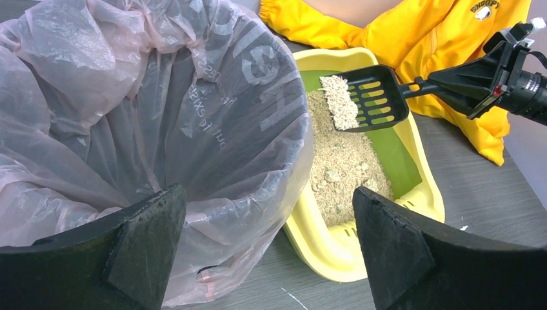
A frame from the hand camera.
What's the along-axis gap between the gripper tips and the black slotted scoop (meters)? Just the number.
0.26
What distance is the bag at [153, 95] from the robot's fingertips (meters)? Just the number.
0.21
The black slotted scoop, left of the hand or right of it?
right
does the gripper need to shift right to line up with the yellow litter box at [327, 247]
(yes/no)
yes
Still short of the yellow litter box after the jaws advance 0.1 m straight ahead? (yes/no)
no
